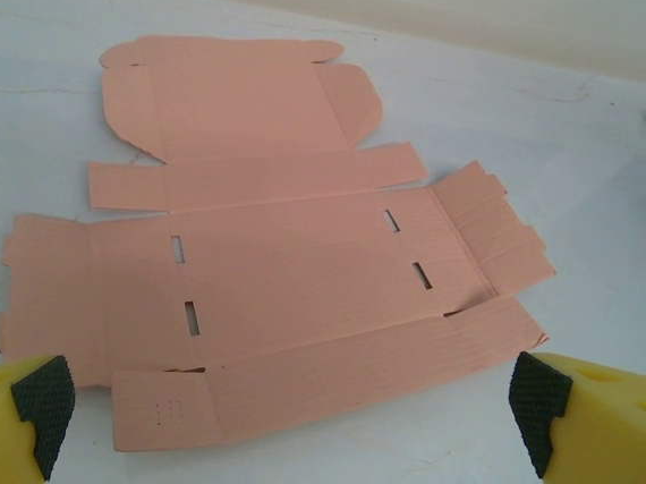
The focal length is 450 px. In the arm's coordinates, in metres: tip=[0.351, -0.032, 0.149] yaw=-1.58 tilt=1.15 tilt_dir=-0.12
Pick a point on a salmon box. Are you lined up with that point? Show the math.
Salmon box: pixel (283, 280)
Spot straight below the gripper: (222, 481)
Error right in the picture ≈ 0.027 m
Error up in the picture ≈ 0.103 m
Picture right, in the arm's axes = (cos(yaw), sin(yaw)) = (cos(-1.58), sin(-1.58)) = (-0.009, -1.000)
Picture up, in the arm's axes = (-sin(yaw), cos(yaw)) = (1.000, -0.009)
Move = error right · picture right + error up · picture up = 0.027 · (-0.009, -1.000) + 0.103 · (1.000, -0.009) = (0.103, -0.028) m
Target = tip + move = (0.351, -0.032) + (0.103, -0.028) = (0.454, -0.060) m
Length of the move = √(0.103² + (-0.028)²) = 0.107 m
Lined up (within 0.02 m)? 0.107 ≥ 0.02, so no
